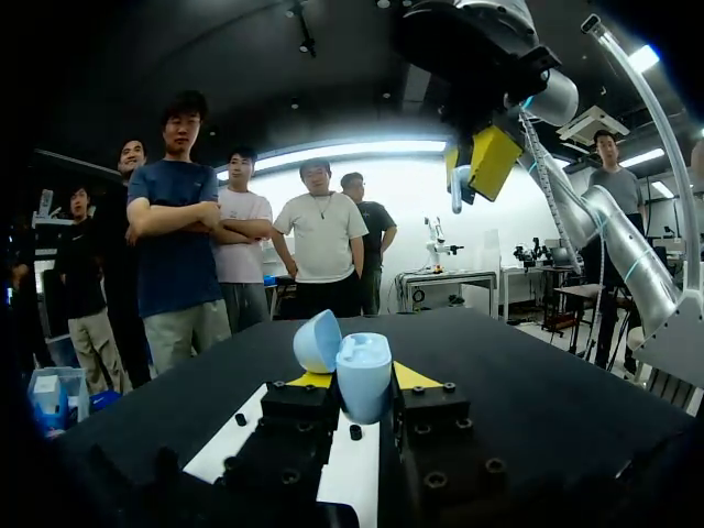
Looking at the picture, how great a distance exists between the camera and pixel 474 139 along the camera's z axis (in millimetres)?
108

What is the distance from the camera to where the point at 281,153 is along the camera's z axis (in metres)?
2.704

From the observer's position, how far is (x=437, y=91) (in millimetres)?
2467

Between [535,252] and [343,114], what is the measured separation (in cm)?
329.5

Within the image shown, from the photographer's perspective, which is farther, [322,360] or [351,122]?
[351,122]

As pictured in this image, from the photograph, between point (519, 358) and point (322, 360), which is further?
point (519, 358)

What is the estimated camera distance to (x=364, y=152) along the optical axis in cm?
291.7

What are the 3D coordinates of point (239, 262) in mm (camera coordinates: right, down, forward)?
(-713, -80, 1146)

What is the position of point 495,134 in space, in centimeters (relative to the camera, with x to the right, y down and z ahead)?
(6.7, -7.4, 9.1)

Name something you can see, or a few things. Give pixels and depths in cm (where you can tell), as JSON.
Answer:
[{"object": "pale blue case", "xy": [365, 371], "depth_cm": 8.4}, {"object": "lid", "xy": [317, 342]}]

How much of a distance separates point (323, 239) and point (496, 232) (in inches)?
92.22

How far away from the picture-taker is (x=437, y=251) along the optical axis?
262.0 centimetres

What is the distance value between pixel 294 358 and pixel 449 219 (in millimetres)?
3016

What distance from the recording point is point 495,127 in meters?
0.089

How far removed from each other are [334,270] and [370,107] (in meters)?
2.789

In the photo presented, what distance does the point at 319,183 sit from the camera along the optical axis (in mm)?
1319

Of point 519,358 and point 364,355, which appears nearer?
point 364,355

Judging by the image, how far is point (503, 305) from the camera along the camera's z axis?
285.4 centimetres
